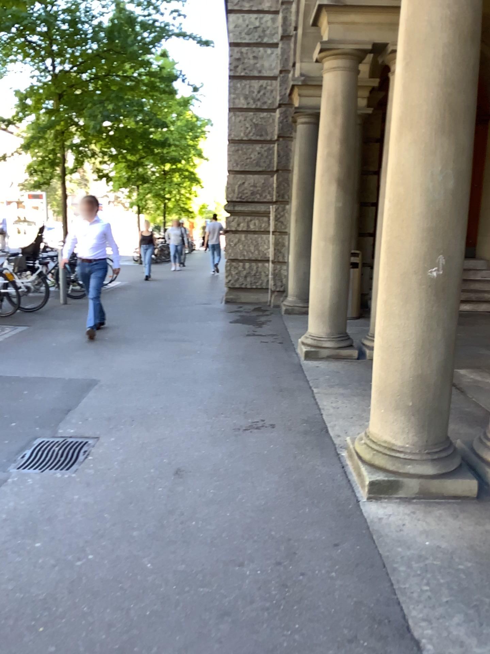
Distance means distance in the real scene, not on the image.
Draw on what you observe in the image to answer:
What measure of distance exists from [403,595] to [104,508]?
4.88ft

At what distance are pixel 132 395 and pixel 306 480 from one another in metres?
2.04

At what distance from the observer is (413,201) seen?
2.68 metres

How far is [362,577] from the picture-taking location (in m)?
2.17

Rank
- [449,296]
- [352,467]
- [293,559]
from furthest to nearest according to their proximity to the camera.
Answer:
1. [352,467]
2. [449,296]
3. [293,559]

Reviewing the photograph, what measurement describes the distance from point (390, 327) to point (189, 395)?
87.2 inches

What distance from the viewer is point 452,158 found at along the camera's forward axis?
2.58 metres

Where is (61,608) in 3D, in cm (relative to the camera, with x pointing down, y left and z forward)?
(106, 69, 201)

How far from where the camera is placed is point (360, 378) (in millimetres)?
4922

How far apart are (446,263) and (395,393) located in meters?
0.72

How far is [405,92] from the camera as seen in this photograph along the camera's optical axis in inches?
102

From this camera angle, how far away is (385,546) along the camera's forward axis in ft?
7.79

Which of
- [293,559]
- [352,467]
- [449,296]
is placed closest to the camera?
[293,559]

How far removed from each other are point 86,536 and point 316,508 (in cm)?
111

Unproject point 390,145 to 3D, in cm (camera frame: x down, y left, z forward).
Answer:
(-90, -73, 269)

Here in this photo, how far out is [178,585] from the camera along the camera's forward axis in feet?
7.00

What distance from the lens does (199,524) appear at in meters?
2.58

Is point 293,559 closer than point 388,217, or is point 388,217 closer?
point 293,559

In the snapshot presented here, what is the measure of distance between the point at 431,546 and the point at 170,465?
1546 millimetres

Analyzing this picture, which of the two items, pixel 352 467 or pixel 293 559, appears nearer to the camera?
pixel 293 559

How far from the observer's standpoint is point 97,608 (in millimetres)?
2006

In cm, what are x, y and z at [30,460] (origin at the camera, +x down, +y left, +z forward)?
(82, 132, 328)
